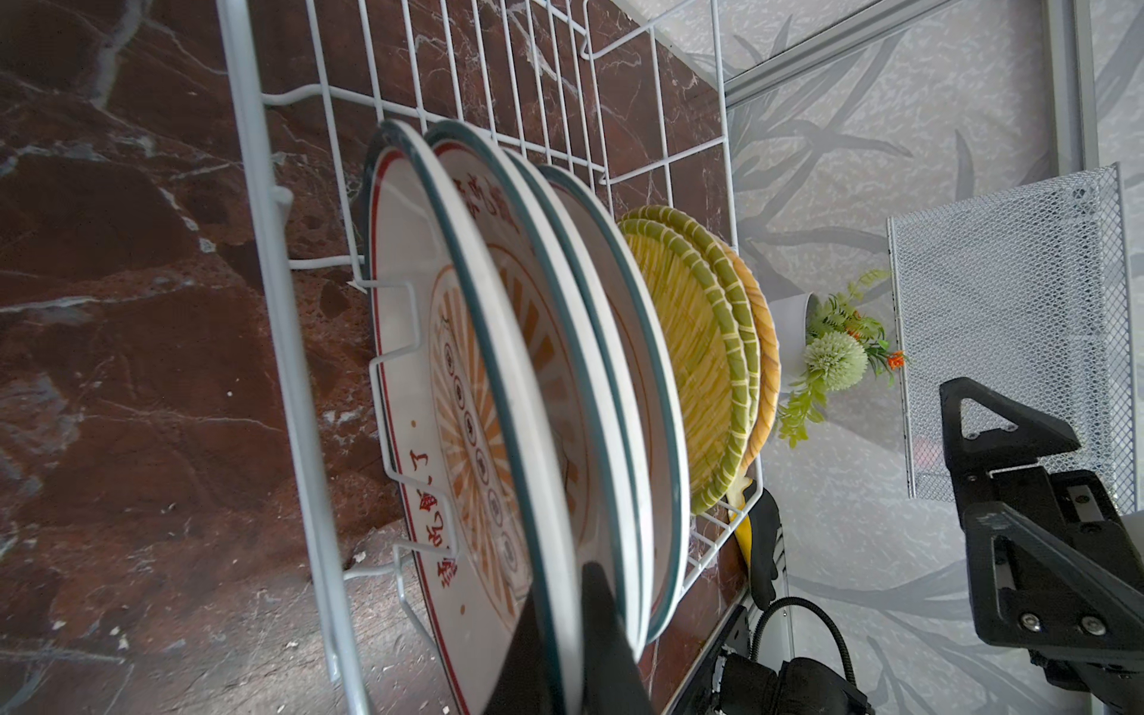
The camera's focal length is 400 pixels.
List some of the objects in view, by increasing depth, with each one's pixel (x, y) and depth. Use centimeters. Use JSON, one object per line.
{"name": "green woven plate", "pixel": [702, 337], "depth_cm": 20.4}
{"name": "green woven plate", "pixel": [710, 247], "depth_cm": 20.7}
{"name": "potted artificial flower", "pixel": [841, 342], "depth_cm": 45.7}

